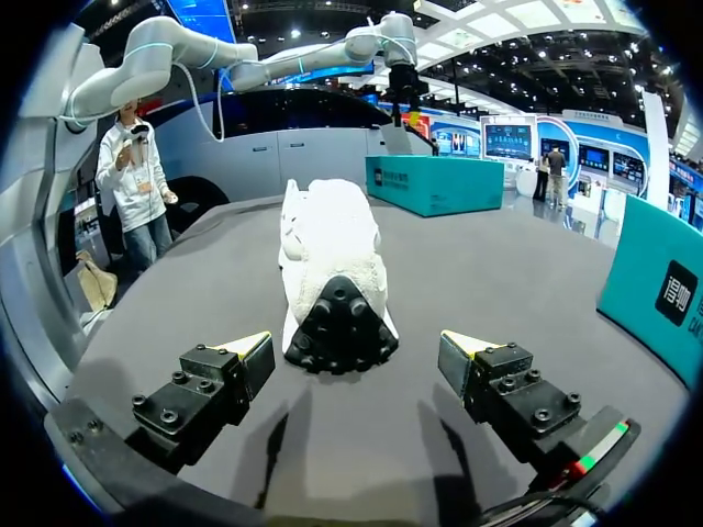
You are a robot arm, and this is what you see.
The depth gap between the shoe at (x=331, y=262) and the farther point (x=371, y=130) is 243.7 cm.
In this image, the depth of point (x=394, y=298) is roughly 24.0 cm.
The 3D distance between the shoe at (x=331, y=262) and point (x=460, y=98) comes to 790.0 cm.
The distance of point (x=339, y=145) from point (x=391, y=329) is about 270.2 cm.
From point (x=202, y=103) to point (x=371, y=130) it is 208.7 cm.
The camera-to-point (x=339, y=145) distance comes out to 252.7 cm.
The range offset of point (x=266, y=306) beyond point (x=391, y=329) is 5.1 cm.
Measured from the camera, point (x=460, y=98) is 552.4 cm away.
